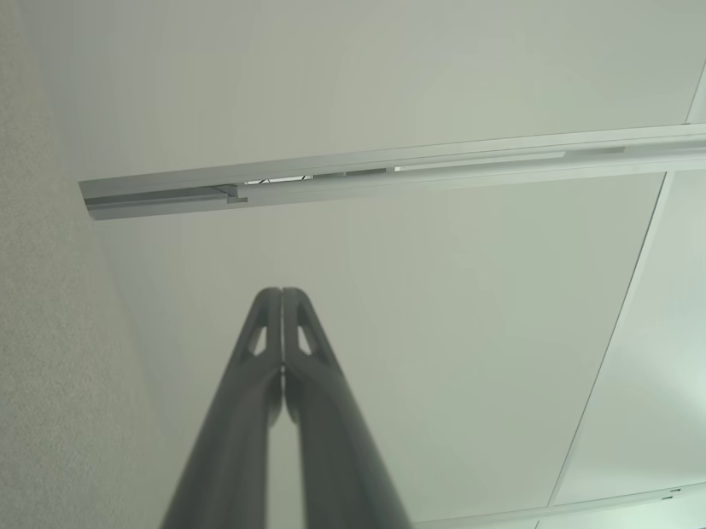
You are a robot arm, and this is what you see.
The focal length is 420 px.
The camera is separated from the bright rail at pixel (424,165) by 22.4 inches.
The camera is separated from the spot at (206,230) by 23.1 inches.
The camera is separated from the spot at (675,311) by 30.5 inches.
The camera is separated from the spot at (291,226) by 23.9 inches.
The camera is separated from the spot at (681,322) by 31.0 inches.
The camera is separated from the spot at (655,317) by 30.5 inches.
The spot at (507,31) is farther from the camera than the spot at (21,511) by 10.6 inches.
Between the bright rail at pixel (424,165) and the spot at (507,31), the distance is 6.9 inches.
